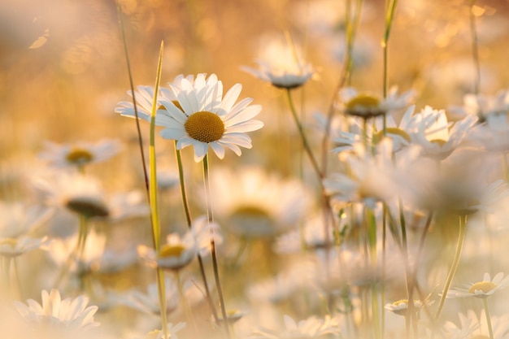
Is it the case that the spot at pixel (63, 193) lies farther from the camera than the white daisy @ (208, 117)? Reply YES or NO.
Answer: YES
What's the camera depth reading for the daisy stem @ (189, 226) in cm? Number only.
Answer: 38.8
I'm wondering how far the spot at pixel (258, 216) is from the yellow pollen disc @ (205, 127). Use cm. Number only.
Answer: 4.2
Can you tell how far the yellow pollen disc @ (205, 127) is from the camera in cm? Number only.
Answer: 40.4
